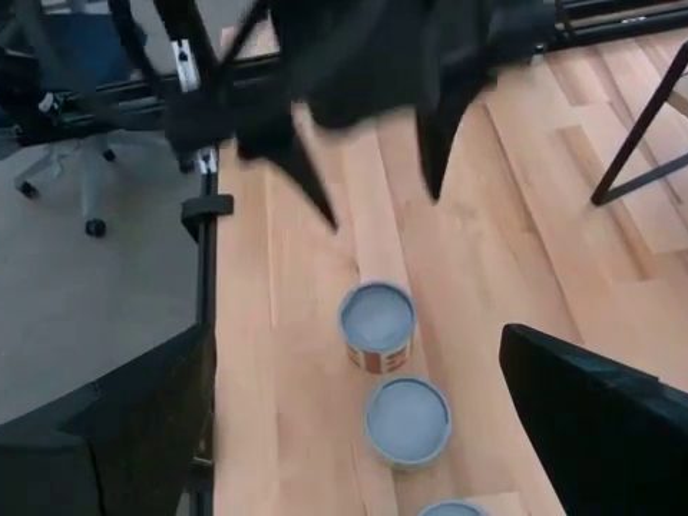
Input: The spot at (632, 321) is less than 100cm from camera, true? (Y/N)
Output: Y
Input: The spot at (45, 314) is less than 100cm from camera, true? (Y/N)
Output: N
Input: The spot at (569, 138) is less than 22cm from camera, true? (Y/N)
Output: N
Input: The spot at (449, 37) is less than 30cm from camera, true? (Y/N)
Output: Y
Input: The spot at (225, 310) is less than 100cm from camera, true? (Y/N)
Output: Y
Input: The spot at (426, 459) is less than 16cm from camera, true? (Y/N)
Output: N
